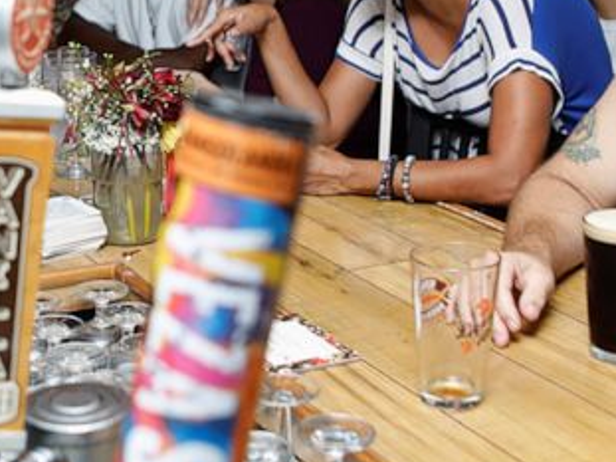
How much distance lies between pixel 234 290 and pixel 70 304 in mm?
1472

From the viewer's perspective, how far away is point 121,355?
68.6 inches

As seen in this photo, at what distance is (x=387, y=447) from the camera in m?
1.63

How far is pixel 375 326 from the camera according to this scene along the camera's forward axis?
2019mm

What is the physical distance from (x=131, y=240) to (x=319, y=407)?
79 centimetres

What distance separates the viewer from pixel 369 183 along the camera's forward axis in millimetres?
2723

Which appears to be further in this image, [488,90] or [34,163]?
[488,90]

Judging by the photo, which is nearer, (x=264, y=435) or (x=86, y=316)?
(x=264, y=435)

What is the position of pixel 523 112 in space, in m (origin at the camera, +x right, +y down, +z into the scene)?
(0.42, -0.24, 2.87)

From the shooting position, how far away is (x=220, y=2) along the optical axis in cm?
408

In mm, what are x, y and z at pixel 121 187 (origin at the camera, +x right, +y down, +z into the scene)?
(-316, -74, 2387)

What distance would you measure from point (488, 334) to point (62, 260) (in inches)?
32.1

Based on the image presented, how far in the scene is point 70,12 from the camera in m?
4.63

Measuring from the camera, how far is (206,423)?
70 cm

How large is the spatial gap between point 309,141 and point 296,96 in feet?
9.09

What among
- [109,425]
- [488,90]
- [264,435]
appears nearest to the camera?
[109,425]

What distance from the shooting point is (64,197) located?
103 inches

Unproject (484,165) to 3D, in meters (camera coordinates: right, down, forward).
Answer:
(0.34, -0.13, 2.79)

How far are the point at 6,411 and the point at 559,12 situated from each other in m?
2.18

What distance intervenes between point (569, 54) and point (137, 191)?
1078 millimetres

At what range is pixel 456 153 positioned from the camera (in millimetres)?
3144

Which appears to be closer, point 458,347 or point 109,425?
point 109,425

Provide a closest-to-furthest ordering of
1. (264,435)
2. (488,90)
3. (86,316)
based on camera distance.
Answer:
(264,435) → (86,316) → (488,90)
